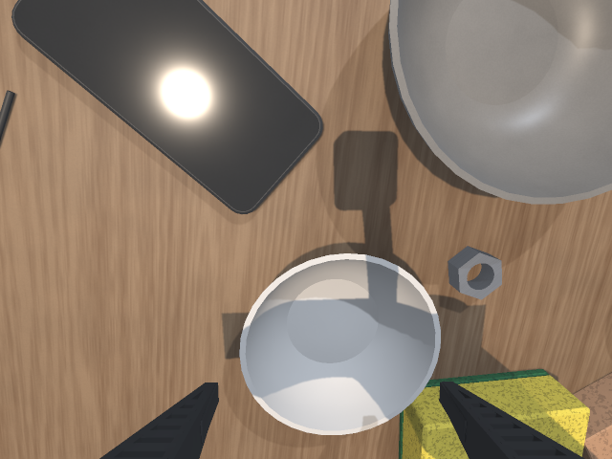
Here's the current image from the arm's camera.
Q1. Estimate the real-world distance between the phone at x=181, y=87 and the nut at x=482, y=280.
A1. 0.198 m.

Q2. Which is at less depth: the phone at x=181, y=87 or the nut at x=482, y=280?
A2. The phone.

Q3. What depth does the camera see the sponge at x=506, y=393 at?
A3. 0.230 m.

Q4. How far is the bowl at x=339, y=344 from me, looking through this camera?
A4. 0.229 m.

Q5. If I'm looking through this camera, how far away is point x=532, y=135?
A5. 0.199 m.

